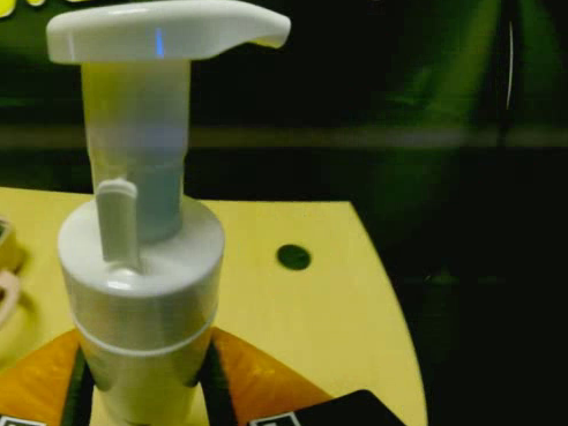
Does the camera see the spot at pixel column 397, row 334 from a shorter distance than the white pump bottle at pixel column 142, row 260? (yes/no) No
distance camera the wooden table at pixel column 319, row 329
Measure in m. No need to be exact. 0.46 meters
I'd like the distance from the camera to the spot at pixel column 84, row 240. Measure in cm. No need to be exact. 8 centimeters
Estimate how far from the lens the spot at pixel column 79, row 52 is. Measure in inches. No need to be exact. 2 inches
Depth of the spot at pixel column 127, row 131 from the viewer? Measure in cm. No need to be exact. 7 centimeters
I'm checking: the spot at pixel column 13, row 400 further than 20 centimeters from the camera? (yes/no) No
